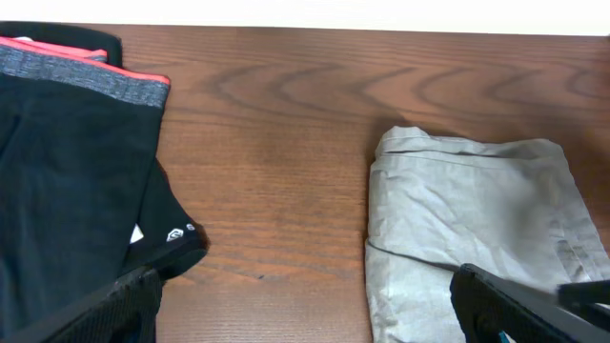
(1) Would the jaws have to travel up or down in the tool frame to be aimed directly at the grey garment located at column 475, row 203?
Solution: Down.
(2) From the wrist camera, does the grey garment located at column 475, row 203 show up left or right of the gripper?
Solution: Right.
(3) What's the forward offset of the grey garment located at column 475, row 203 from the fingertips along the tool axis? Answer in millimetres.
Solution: 241 mm.
